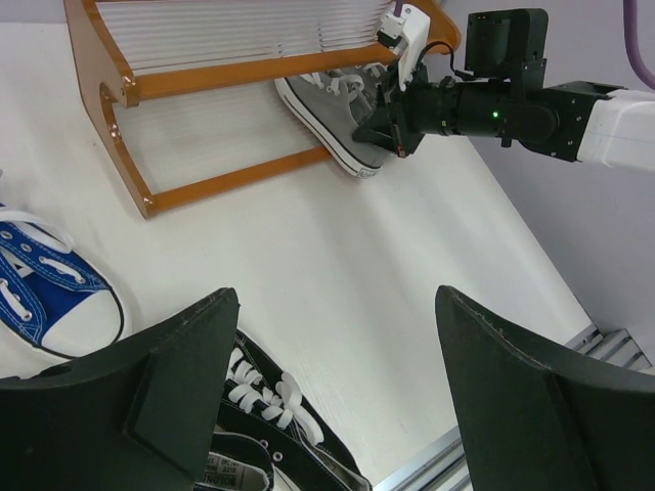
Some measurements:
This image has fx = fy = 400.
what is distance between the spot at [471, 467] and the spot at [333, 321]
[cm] 39 centimetres
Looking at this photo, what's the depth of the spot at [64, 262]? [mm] 376 millimetres
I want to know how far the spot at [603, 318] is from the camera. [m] 0.73 metres
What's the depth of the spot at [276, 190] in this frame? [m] 0.55 metres
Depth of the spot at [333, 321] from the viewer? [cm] 50 centimetres
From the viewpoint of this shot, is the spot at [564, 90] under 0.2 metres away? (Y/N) N
